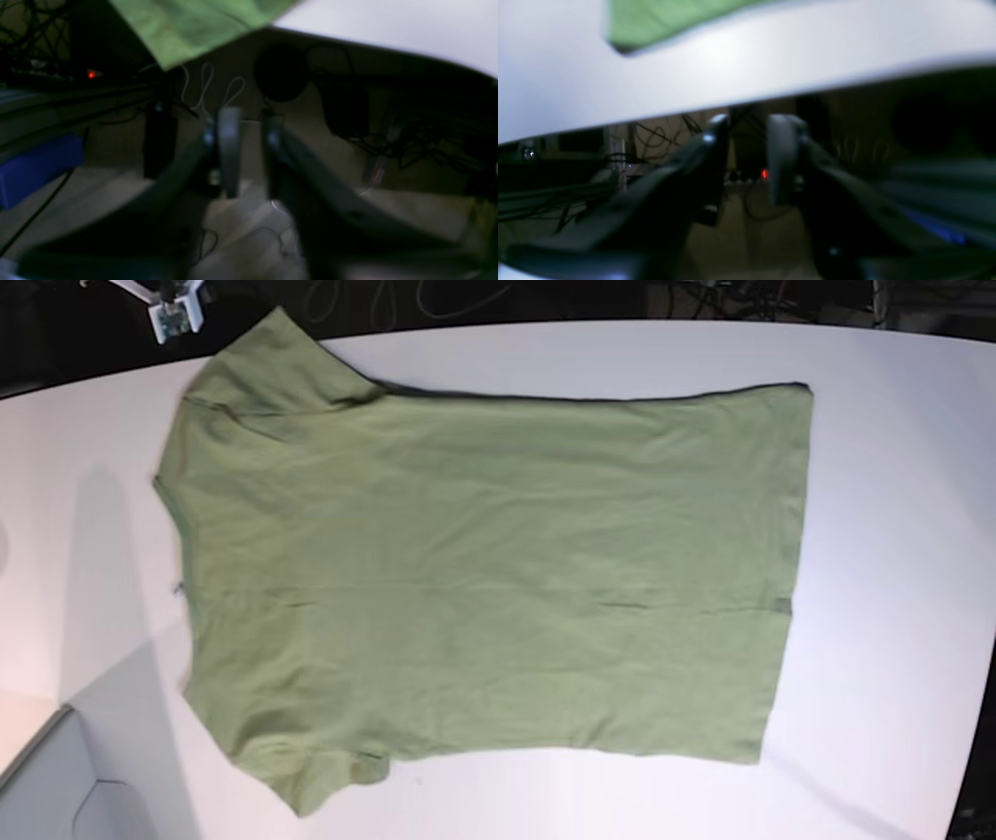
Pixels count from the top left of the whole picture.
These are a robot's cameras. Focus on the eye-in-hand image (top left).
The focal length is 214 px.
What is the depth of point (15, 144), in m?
0.210
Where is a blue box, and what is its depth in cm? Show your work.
Pixel: (35, 168)
Endpoints: (28, 151), (47, 182)
Apparent size = sqrt((47 - 28)^2 + (182 - 151)^2) = 36 px
True size: about 4.1 cm
Distance = focal length * true size / apparent size = 214 * 4.1 / 36 = 24.4 cm
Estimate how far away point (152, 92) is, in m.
0.583
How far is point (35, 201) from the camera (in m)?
0.916
